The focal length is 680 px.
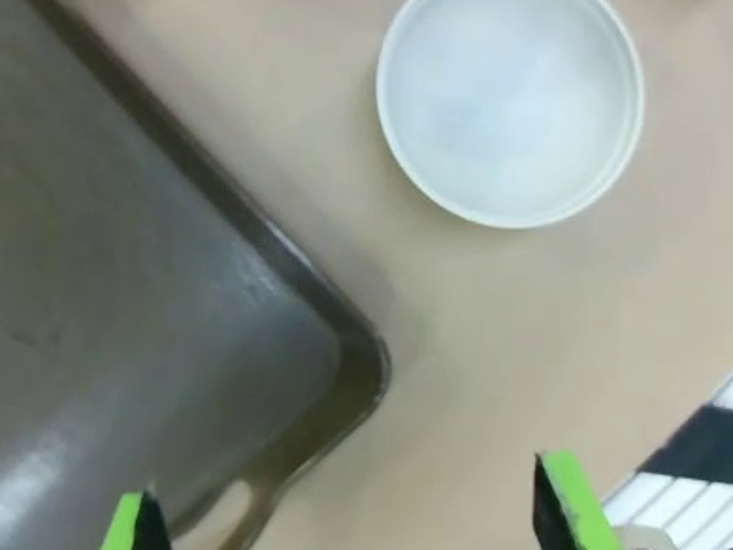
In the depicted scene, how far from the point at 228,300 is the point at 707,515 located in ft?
1.409

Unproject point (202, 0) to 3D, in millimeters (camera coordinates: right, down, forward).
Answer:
(-78, -132, 305)

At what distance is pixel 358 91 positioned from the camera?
1.024 feet

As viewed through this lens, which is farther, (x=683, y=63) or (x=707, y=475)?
(x=707, y=475)

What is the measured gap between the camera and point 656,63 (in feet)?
1.024

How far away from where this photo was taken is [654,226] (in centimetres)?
32.2

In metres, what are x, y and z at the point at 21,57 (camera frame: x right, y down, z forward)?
(-0.173, -0.108, 0.302)

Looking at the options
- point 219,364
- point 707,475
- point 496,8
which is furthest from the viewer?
point 707,475

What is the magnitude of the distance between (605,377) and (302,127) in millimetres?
195

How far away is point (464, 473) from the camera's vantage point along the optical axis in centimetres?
33.5

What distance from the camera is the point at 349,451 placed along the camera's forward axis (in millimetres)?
333

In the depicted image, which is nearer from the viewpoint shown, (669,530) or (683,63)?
(683,63)

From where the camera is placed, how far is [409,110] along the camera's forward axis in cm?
30.7

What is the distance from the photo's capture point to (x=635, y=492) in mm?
485

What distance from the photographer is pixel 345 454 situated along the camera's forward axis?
33.4 centimetres

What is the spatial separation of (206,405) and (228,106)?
0.146 meters

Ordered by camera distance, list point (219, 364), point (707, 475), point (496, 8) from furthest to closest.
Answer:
point (707, 475) > point (219, 364) > point (496, 8)

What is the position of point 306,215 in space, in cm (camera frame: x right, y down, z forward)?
(-2.8, -2.8, 31.9)

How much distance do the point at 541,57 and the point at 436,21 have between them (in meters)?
0.053

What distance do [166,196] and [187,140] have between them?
0.039m

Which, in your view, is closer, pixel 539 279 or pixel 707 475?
pixel 539 279

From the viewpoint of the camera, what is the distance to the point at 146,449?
328mm

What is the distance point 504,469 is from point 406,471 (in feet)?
0.164
